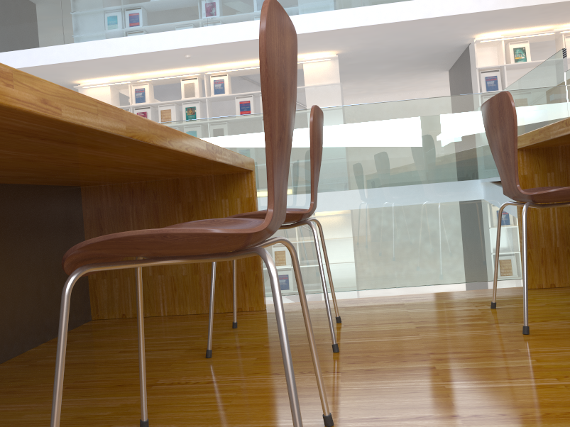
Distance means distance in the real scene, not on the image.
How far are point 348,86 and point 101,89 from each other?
4.38m

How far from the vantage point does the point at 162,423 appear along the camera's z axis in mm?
1258

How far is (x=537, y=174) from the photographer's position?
8.30ft

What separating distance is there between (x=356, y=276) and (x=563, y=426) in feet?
4.99

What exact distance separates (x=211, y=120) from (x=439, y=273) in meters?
1.13

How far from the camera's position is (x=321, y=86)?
842 centimetres

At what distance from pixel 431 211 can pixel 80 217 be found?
144cm

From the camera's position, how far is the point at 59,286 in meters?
2.31

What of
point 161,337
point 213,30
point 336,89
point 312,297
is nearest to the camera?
point 161,337

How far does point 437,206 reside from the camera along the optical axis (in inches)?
103

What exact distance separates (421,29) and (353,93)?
14.2 feet

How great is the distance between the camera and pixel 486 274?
2605 millimetres

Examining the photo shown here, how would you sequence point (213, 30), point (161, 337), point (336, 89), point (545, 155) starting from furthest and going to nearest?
1. point (336, 89)
2. point (213, 30)
3. point (545, 155)
4. point (161, 337)

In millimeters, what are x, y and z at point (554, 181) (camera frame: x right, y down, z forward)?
(1056, -124, 2523)

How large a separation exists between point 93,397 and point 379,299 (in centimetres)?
138

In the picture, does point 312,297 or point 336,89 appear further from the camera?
point 312,297

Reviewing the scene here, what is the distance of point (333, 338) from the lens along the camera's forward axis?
1.75m

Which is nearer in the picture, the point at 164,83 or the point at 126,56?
the point at 126,56

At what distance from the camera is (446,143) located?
8.52 feet

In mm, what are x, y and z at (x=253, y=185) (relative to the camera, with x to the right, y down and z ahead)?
(-124, -111, 2488)

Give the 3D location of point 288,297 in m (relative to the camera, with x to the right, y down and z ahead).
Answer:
(0.05, 1.30, 9.78)

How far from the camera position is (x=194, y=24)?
747 cm

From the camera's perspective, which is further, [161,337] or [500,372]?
[161,337]
